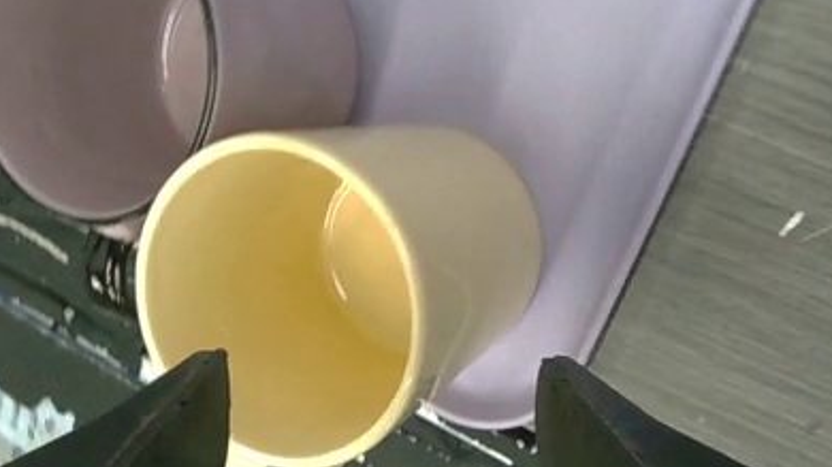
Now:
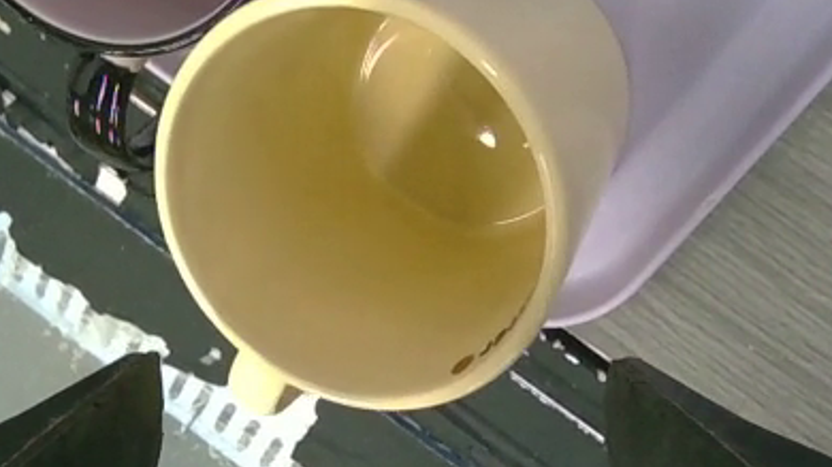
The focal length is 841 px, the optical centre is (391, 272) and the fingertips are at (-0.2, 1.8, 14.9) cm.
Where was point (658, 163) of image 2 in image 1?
[570, 267]
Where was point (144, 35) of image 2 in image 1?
[135, 203]
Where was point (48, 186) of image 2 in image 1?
[101, 382]
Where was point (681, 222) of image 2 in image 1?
[601, 313]
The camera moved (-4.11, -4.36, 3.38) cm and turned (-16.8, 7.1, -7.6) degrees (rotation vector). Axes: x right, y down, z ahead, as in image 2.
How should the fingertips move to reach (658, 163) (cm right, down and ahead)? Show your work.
In image 1: (570, 267)
Lens distortion: small
Without the rotation = (570, 267) rotated by (16.8, -7.1, 7.6) degrees = (484, 34)
Shift in x = 484 - 658 = -174 px
Pixels from centre = 484 - 391 = 93 px
Depth = (focal length × move right - pixels from centre × move ahead) / shift = (841 × (-4.11) - 93 × 3.38) / (-174) = (-3456.51 - 314.34) / (-174) = -3770.85 / (-174) = 21.7 cm
Right of the camera = (x - centre x) × depth / focal length = (658 - 391) × 21.7 / 841 = 6.9 cm
Down from the camera = (y - centre y) × depth / focal length = (163 - 272) × 21.7 / 841 = -2.8 cm
Offset = (right, down, depth) - fingertips = (6.9, -2.8, 21.7) - (-0.2, 1.8, 14.9) = (7.1, -4.6, 6.8) cm
Between the fingers? no
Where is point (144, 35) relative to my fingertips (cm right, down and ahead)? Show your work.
In image 1: (135, 203)
Lens distortion: small
Without the rotation = (135, 203) rotated by (16.8, -7.1, 7.6) degrees = (20, -116)
Shift in y = -116 - 35 = -151 px
Pixels from centre = -116 - 272 = -388 px
Depth = (focal length × move down - pixels from centre × move ahead) / shift = (841 × (-4.36) - (-388) × 3.38) / (-151) = (-3666.76 - (-1311.44)) / (-151) = -2355.32 / (-151) = 15.6 cm
Right of the camera = (x - centre x) × depth / focal length = (144 - 391) × 15.6 / 841 = -4.6 cm
Down from the camera = (y - centre y) × depth / focal length = (35 - 272) × 15.6 / 841 = -4.4 cm
Offset = (right, down, depth) - fingertips = (-4.6, -4.4, 15.6) - (-0.2, 1.8, 14.9) = (-4.4, -6.2, 0.7) cm
Between the fingers? no
